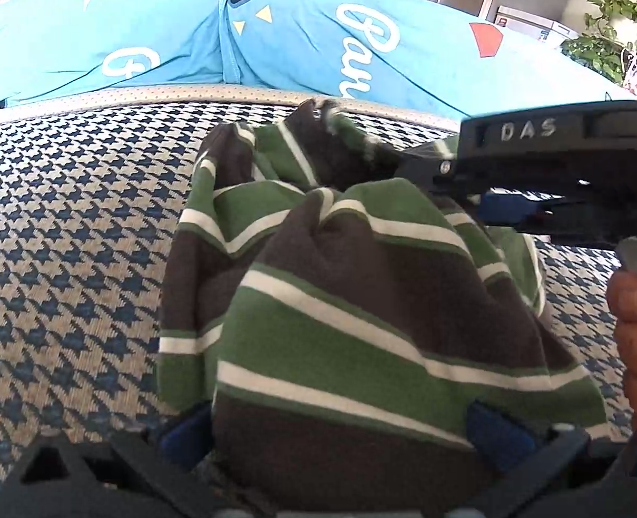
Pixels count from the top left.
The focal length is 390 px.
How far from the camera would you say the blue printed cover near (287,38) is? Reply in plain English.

I'd say 42.6 centimeters.

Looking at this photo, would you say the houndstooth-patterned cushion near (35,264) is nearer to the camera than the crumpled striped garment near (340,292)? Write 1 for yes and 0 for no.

0

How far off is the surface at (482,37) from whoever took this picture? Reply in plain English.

That's 45.9 centimeters.

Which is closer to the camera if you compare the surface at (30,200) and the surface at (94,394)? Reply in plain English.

The surface at (94,394), I think.

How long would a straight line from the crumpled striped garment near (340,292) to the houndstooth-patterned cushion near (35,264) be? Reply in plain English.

Around 20.9 centimeters, point to point.

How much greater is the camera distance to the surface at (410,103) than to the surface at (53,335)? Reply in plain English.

Close to 31.4 centimeters.

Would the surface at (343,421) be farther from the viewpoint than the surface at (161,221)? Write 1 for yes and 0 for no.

0

